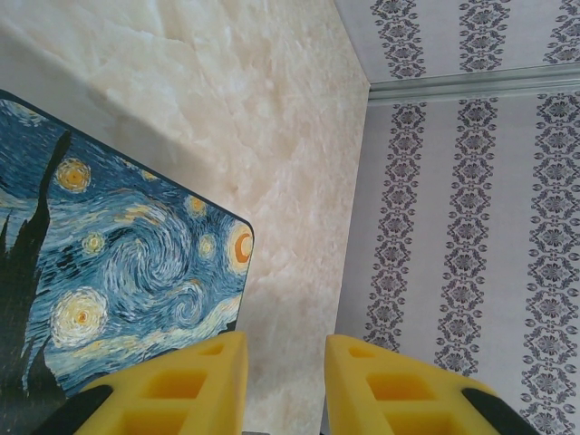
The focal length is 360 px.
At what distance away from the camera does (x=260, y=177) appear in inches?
15.30

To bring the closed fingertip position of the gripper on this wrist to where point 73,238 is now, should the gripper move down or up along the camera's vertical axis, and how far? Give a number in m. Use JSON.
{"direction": "up", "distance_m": 0.027}

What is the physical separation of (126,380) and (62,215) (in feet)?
0.284

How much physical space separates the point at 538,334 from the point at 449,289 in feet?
0.491

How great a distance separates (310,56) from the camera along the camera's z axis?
47.5 centimetres

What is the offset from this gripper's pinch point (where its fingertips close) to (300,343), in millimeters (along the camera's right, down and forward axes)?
(23, 144, 424)

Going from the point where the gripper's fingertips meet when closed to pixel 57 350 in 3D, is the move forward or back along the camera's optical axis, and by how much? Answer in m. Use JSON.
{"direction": "forward", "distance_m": 0.037}

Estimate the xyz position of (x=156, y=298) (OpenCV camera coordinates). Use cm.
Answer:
(-6.2, 3.8, 17.1)

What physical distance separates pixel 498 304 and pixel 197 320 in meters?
0.606

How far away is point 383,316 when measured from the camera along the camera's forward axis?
0.699 metres

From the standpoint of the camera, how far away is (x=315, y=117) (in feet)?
1.658

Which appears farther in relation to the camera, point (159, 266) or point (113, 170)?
point (159, 266)

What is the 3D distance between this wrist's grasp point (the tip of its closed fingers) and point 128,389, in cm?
4.2

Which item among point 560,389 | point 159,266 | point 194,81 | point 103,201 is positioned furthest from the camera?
point 560,389

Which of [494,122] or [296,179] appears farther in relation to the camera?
[494,122]

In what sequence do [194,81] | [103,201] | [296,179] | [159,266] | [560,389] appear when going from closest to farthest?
[103,201]
[159,266]
[194,81]
[296,179]
[560,389]

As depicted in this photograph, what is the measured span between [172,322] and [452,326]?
604 millimetres

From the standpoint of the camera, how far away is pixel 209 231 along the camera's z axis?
0.663 ft

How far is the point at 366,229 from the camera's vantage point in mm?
753

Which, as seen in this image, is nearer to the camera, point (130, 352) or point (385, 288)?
point (130, 352)

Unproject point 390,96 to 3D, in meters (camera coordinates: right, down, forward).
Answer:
(0.234, -0.273, 0.783)

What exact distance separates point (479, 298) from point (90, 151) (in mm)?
678

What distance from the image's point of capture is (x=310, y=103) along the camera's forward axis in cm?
48.6

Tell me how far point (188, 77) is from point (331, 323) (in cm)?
48.7

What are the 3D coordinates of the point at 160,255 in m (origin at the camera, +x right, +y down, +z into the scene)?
(-0.059, 0.017, 0.172)

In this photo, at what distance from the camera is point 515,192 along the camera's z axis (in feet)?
2.127

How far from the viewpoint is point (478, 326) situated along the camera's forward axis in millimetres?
626
